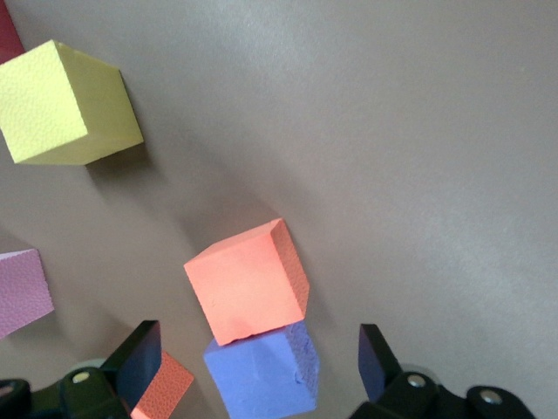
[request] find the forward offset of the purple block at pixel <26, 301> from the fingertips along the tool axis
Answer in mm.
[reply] It's 119 millimetres.
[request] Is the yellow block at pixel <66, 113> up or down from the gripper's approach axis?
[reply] Shift up.
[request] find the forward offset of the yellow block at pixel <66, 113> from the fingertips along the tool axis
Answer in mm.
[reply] It's 56 millimetres.
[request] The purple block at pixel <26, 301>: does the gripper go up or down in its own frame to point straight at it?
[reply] You'd move down.
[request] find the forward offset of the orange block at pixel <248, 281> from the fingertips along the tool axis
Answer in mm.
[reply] It's 51 millimetres.
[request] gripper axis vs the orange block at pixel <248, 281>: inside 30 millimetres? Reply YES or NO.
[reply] YES.
